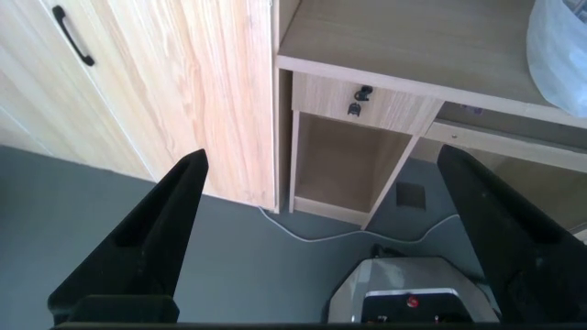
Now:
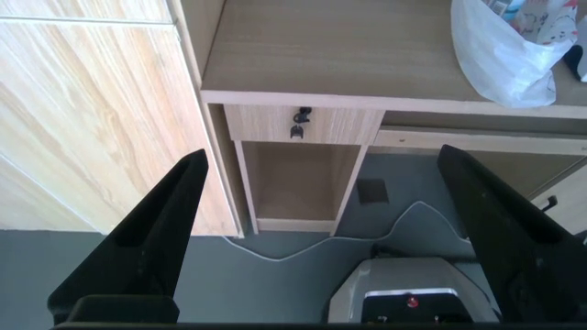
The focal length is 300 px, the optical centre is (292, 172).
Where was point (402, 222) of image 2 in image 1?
[436, 231]
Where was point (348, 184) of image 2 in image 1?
[390, 176]
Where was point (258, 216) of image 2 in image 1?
[296, 194]
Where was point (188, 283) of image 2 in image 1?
[221, 243]
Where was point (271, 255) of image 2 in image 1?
[302, 234]
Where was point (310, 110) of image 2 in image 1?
[371, 90]
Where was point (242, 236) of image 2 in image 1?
[277, 212]
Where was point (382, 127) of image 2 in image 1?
[437, 120]
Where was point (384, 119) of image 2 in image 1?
[441, 111]
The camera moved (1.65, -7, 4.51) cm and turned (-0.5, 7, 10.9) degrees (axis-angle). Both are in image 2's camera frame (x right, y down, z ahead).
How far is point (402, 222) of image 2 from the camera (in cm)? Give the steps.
Match in image 1: (436, 231)
Lens distortion: small
Corrected for the turn = (436, 231) rotated by (0.5, -7, -10.9) degrees = (401, 202)
Disparity in y = 202 − 222 = -20 px
Pixels from centre = 202 − 172 = 30 px
Depth = (focal length × move down − pixels from centre × move ahead) / disparity = (300 × (-7) − 30 × 4.51) / (-20) = (-2100 − 135.3) / (-20) = -2235.3 / (-20) = 111.8 cm
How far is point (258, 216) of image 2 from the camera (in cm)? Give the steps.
Match in image 1: (296, 194)
Lens distortion: small
Corrected for the turn = (296, 194) rotated by (0.5, -7, -10.9) degrees = (263, 194)
Disparity in y = 194 − 216 = -22 px
Pixels from centre = 194 − 172 = 22 px
Depth = (focal length × move down − pixels from centre × move ahead) / disparity = (300 × (-7) − 22 × 4.51) / (-22) = (-2100 − 99.22) / (-22) = -2199.22 / (-22) = 100.0 cm
